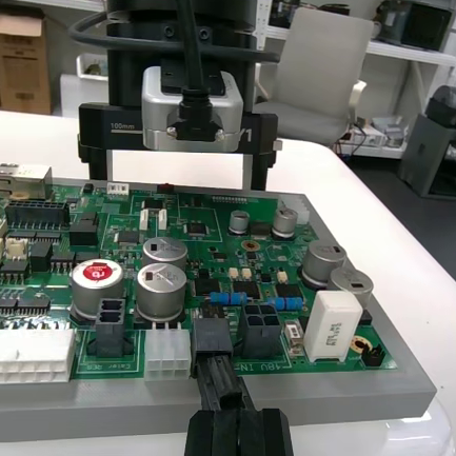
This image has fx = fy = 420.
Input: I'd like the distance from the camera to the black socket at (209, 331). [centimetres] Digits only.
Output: 13.2
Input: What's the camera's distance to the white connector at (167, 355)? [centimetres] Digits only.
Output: 12.5
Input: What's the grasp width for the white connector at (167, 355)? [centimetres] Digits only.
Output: 1.4
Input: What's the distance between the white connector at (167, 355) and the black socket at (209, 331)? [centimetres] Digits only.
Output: 1.5
